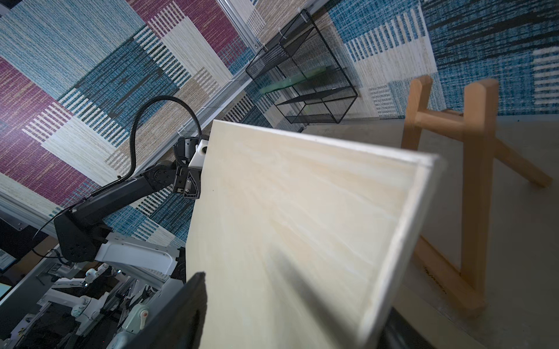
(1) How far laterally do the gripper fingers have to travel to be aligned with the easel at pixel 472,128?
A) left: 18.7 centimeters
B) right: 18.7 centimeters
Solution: B)
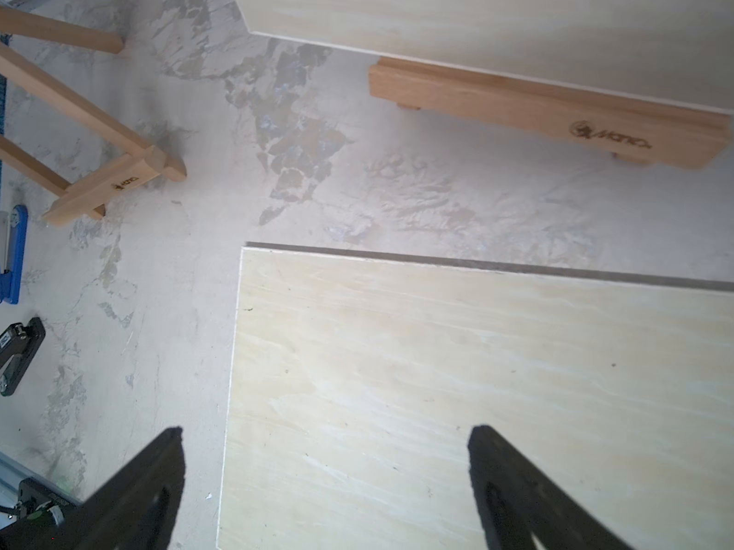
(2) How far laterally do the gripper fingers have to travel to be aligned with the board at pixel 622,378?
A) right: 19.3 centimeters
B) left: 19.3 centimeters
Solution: A)
